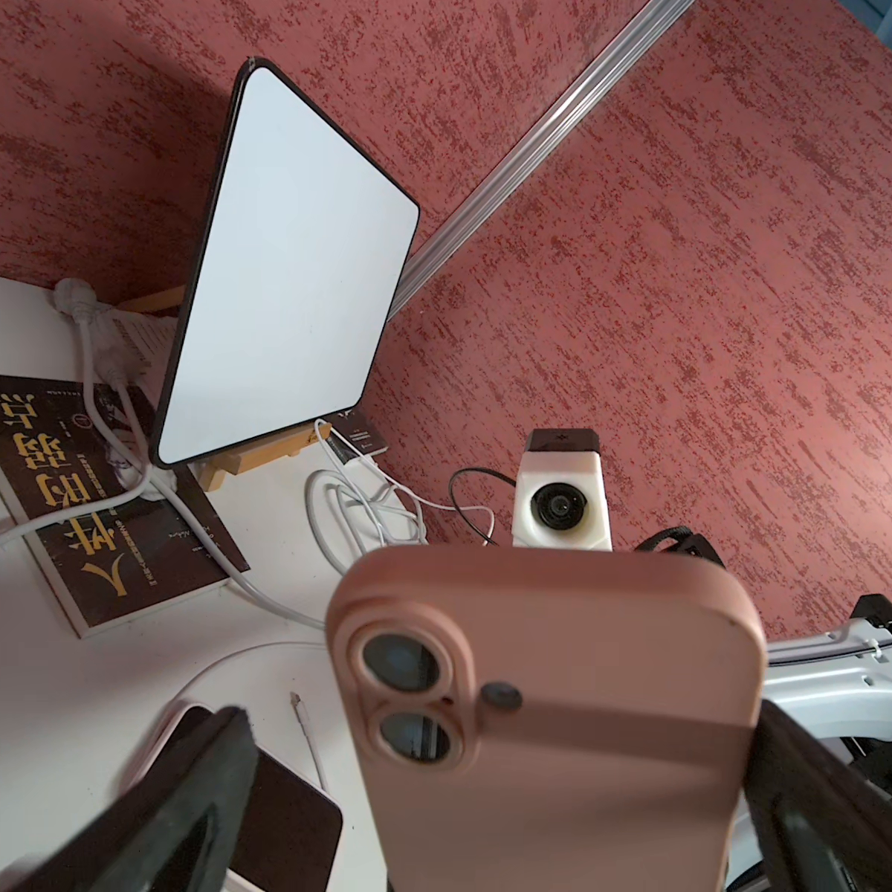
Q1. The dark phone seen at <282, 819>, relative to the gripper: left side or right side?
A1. Left

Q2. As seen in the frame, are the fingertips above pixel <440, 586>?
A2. No

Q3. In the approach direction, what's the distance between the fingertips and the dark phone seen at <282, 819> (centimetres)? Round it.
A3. Roughly 14 cm

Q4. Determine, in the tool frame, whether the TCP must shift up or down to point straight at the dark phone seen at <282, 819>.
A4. Down

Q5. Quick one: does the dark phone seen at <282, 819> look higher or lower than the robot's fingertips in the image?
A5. Lower

